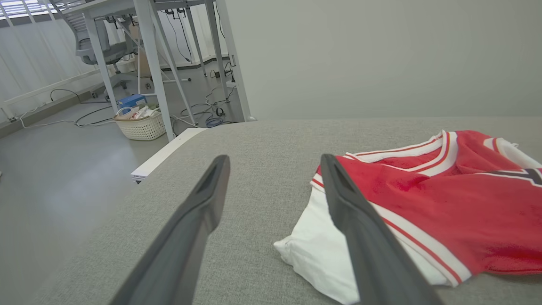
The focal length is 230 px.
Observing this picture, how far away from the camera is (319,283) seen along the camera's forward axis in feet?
0.638

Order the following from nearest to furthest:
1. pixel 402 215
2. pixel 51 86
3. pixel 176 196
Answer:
pixel 402 215, pixel 176 196, pixel 51 86

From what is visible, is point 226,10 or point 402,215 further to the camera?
point 226,10

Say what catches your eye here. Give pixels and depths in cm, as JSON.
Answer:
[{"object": "white basket", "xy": [141, 124], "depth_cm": 132.0}, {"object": "white sleeve", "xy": [314, 258], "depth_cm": 20.4}]

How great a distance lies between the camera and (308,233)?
0.740ft

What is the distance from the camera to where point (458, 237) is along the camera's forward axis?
186 mm

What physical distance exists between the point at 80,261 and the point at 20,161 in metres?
1.973

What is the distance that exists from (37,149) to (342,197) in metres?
2.371

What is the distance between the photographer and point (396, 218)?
0.215 m

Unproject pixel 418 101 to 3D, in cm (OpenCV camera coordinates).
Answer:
(39.1, -13.5, 60.4)

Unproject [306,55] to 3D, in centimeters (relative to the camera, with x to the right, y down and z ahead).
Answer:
(10.0, -27.1, 63.6)

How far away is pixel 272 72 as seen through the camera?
0.698 meters

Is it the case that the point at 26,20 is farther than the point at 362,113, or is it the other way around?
the point at 26,20

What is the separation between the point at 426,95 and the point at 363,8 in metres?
0.273

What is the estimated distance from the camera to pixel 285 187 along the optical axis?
299 mm

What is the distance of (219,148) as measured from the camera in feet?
1.408

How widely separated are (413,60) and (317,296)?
23.20 inches

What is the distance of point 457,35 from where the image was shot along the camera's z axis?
1.627ft
